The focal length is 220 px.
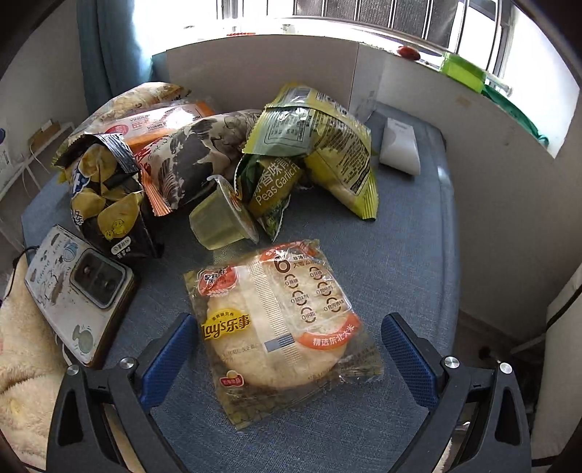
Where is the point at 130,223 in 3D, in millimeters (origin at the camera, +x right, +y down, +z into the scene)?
(-94, -16, 110)

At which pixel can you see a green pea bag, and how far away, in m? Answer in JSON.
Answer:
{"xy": [273, 186], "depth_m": 0.134}

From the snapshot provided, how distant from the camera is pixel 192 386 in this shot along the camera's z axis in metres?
0.095

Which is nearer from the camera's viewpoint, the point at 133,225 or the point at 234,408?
the point at 234,408

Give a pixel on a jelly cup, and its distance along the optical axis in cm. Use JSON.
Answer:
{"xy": [222, 218], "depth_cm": 12.6}

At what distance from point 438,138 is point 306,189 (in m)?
0.314

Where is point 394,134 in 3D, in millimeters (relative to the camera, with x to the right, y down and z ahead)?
(121, -131, 207)

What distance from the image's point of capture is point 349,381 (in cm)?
9.8

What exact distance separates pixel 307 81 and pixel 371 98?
12.9 centimetres

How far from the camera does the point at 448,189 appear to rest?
0.199m

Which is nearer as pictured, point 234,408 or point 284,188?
point 234,408

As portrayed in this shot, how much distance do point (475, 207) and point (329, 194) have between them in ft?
1.600

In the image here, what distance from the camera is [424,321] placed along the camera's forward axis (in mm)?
118

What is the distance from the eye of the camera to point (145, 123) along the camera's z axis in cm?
15.3

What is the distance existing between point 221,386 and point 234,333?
0.090 feet

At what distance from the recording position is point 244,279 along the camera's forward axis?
0.377 ft

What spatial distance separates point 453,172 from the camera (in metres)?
0.380

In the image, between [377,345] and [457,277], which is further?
[457,277]

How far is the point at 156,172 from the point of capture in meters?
0.126
